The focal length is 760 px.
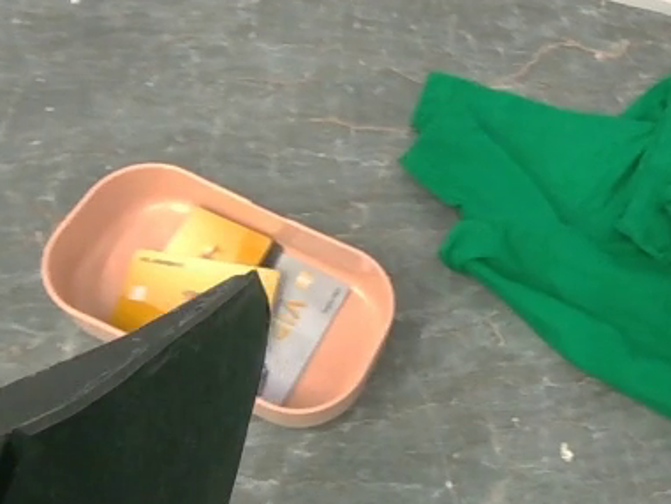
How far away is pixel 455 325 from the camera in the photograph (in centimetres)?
47.2

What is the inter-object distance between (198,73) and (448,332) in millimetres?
257

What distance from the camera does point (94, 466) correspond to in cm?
9.3

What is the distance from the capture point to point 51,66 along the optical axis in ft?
1.844

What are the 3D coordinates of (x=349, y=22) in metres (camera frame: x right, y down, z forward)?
(0.012, -0.176, 0.581)

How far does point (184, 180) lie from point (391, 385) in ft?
0.567

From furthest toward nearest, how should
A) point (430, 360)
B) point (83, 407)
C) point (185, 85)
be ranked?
point (185, 85), point (430, 360), point (83, 407)

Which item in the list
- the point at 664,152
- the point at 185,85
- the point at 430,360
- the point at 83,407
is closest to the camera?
the point at 83,407

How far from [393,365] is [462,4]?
0.988ft

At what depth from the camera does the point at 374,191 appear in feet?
1.688

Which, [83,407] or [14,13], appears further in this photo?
[14,13]

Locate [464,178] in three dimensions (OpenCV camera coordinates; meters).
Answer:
(0.084, -0.048, 0.491)

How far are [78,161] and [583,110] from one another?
0.350 metres

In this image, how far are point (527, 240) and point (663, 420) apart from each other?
0.450 ft

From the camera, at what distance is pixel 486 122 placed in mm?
522

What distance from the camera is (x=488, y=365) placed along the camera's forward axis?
0.459 metres

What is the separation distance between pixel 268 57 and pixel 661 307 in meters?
0.327

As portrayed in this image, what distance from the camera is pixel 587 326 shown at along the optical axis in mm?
446

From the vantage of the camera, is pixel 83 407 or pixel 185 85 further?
pixel 185 85

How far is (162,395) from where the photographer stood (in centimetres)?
11.0

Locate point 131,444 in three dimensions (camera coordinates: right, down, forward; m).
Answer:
(-0.024, 0.023, 0.102)

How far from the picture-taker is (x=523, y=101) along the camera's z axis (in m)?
0.537

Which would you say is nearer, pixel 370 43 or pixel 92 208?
pixel 92 208
